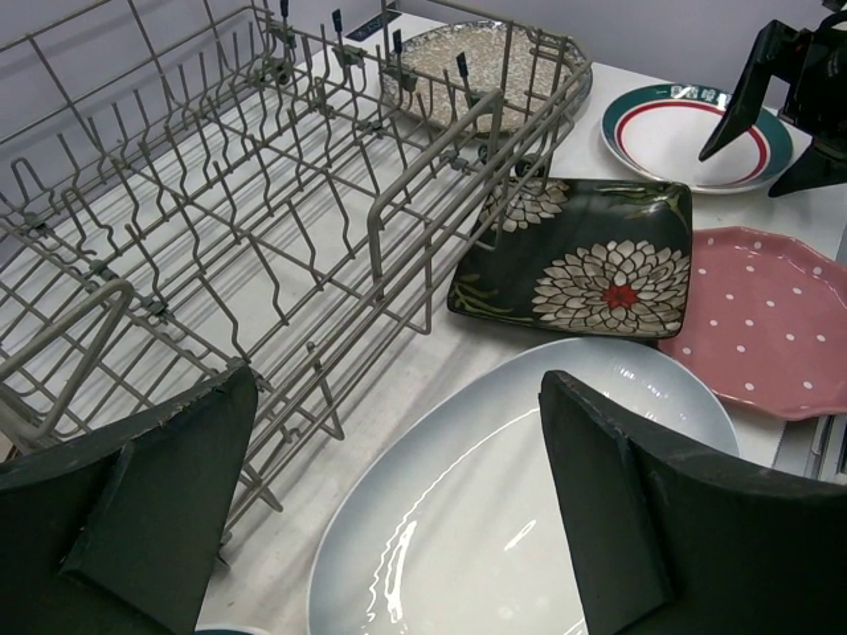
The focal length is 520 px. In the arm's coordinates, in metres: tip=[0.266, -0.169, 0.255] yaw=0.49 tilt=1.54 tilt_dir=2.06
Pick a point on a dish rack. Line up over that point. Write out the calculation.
Dish rack: at (269, 221)
Going straight down, the gripper lands at: (424, 572)
Error right in the image: about -0.158 m
Error up in the image: about 0.333 m
Image right, in the arm's axes = (cos(yaw), sin(yaw)) = (cos(0.49), sin(0.49)) = (0.882, 0.471)
Image up, in the arm's axes = (-sin(yaw), cos(yaw)) = (-0.471, 0.882)
Move = error right * image right + error up * image up = -0.158 * (0.882, 0.471) + 0.333 * (-0.471, 0.882) = (-0.296, 0.219) m
New position = tip + move = (0.266, -0.169) + (-0.296, 0.219) = (-0.030, 0.050) m
Distance to move = sqrt((-0.296)^2 + 0.219^2) = 0.368 m
Lined up before moving (within 0.02 m)? 0.368 >= 0.02, so no
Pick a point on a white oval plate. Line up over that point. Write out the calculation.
White oval plate: at (445, 543)
Going straight down, the gripper lands at: (424, 572)
Error right in the image: about 0.014 m
Error up in the image: about 0.018 m
Image right, in the arm's axes = (cos(yaw), sin(yaw)) = (cos(0.49), sin(0.49)) = (0.882, 0.471)
Image up, in the arm's axes = (-sin(yaw), cos(yaw)) = (-0.471, 0.882)
Move = error right * image right + error up * image up = 0.014 * (0.882, 0.471) + 0.018 * (-0.471, 0.882) = (0.004, 0.022) m
New position = tip + move = (0.266, -0.169) + (0.004, 0.022) = (0.270, -0.147) m
Distance to move = sqrt(0.004^2 + 0.022^2) = 0.022 m
Lined up before moving (within 0.02 m)? 0.022 >= 0.02, so no
